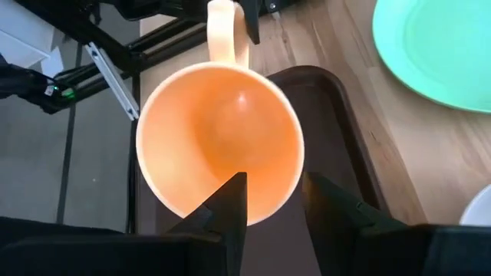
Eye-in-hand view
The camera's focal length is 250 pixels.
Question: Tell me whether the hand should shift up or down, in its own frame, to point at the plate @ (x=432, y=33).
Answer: up

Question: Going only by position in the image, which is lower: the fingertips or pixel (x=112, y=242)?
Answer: Pixel (x=112, y=242).

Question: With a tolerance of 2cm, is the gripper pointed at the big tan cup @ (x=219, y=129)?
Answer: No.

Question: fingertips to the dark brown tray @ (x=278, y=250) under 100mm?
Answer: No.

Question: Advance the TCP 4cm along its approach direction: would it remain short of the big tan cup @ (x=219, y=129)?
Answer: Yes.

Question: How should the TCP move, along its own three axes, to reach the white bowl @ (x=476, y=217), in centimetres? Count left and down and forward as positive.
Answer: -19.3, 8.9, 8.8

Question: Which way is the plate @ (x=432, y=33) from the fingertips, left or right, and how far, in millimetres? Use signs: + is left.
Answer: -229

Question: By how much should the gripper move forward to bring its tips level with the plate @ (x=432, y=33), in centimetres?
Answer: 25.8

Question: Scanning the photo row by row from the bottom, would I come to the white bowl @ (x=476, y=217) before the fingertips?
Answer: Yes.

